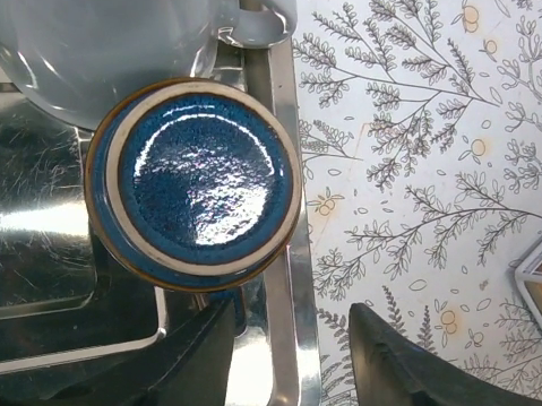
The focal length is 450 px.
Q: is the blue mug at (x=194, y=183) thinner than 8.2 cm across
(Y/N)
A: Y
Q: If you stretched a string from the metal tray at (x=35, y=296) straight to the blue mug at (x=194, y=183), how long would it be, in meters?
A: 0.105 m
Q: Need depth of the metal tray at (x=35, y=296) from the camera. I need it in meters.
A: 0.175 m
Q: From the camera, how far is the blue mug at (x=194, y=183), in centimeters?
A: 11.3 cm
